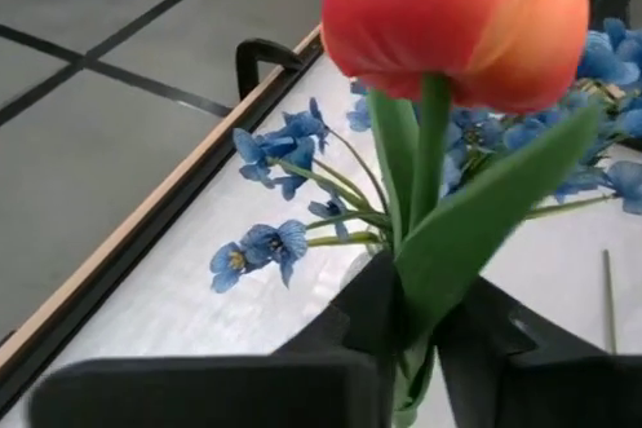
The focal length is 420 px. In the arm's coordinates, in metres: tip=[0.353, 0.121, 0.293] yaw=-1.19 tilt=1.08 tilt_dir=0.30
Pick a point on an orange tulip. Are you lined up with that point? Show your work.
Orange tulip: pixel (455, 27)
Spot straight below the gripper: (413, 272)
Error right in the image ≈ -0.006 m (measured in the arm's xy plane; from this camera angle, the point appears right of the landing spot)
Error up in the image ≈ 0.008 m
Image right, in the arm's axes = (cos(yaw), sin(yaw)) = (cos(-1.19), sin(-1.19)) = (0.372, -0.928)
Image up, in the arm's axes = (-sin(yaw), cos(yaw)) = (0.928, 0.372)
Move = error right * image right + error up * image up = -0.006 * (0.372, -0.928) + 0.008 * (0.928, 0.372) = (0.005, 0.009) m
New position = tip + move = (0.353, 0.121) + (0.005, 0.009) = (0.358, 0.130) m
Length of the move = sqrt(0.005^2 + 0.009^2) = 0.010 m
Lined up (within 0.02 m)? 0.010 < 0.02, so yes
